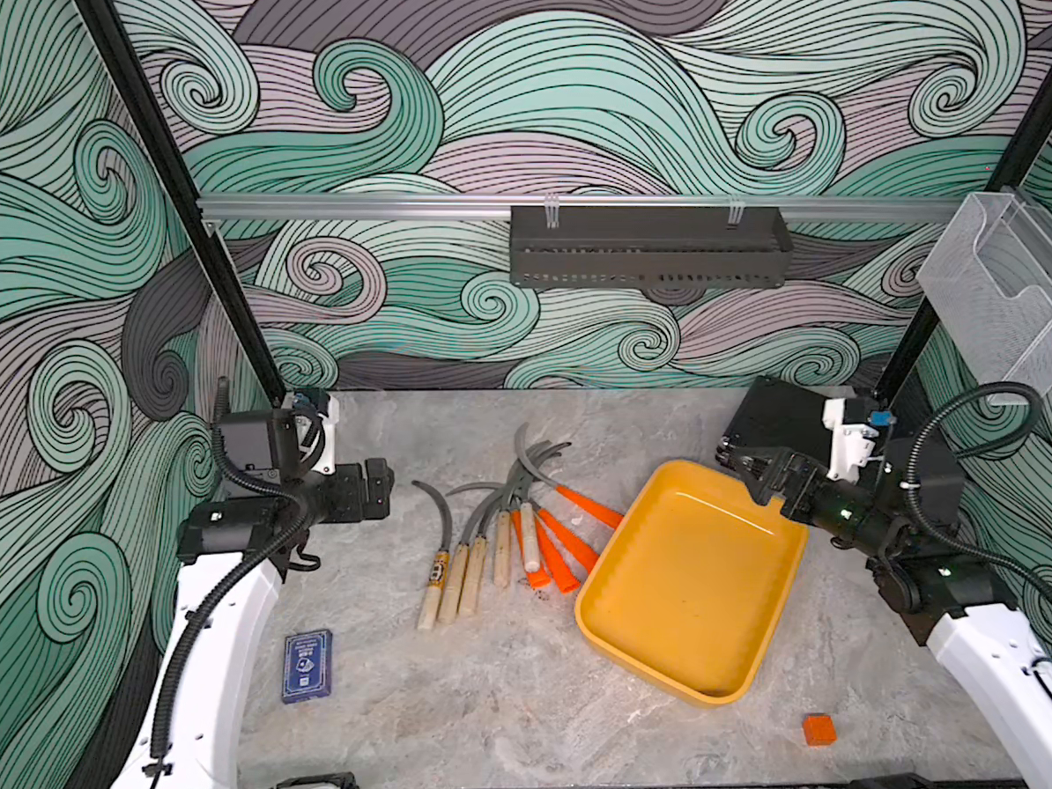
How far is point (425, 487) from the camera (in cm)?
110.1
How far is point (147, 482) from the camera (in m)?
0.90
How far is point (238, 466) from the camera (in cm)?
56.4
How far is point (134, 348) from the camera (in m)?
0.86
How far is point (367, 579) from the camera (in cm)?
98.5
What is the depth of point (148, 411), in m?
0.90
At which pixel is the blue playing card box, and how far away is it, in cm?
(308, 654), 88.4 cm
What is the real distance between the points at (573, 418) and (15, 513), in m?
0.81
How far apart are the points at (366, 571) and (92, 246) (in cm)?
55.9
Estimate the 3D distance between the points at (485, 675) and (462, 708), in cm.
5.2
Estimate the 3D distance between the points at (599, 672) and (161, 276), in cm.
84.2
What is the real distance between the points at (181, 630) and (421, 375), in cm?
82.3
